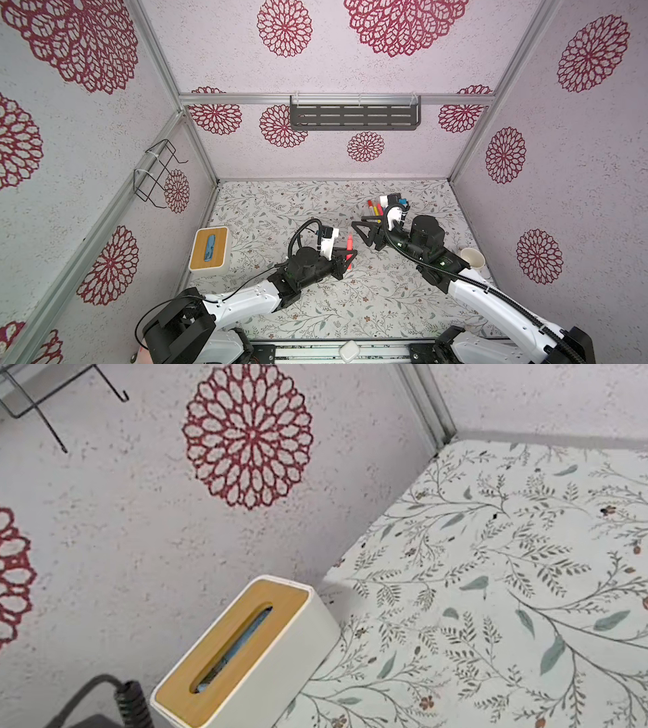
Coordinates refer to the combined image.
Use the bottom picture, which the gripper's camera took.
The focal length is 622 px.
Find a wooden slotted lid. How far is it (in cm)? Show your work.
Pixel: (244, 658)
Edge pixels: (174, 715), (283, 583)
Size in the image = sqrt((283 - 174)^2 + (715 - 583)^2) = 171 px
Physical size: about 16.6 cm
Depth = focal length * physical size / size in the image = 622 * 16.6 / 171 = 60.4 cm
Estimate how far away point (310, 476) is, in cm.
82.6
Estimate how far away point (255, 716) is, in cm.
60.0
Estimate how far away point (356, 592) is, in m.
0.708
